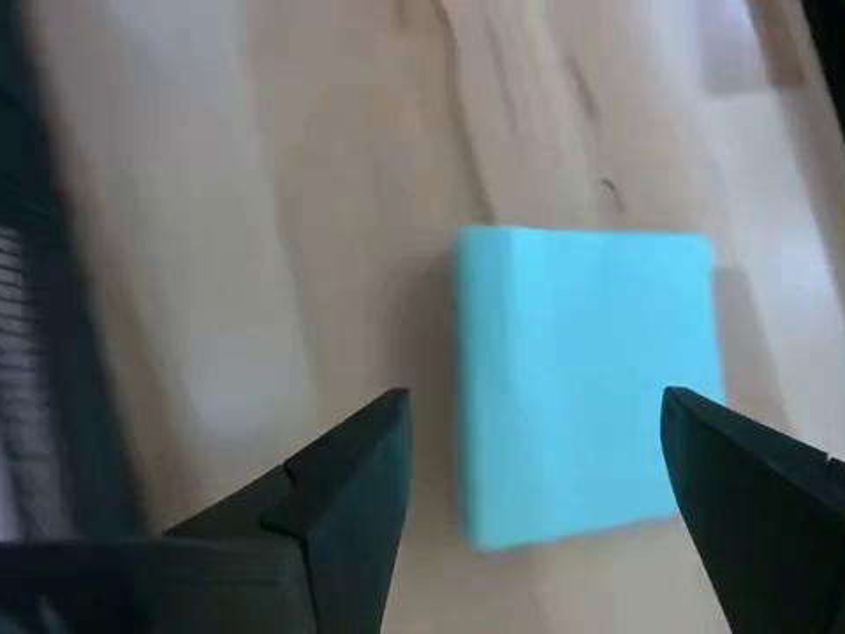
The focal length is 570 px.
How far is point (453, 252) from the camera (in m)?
0.154
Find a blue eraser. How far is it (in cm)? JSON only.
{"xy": [583, 302], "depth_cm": 14.2}
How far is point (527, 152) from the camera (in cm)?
16.3
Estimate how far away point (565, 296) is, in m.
0.141
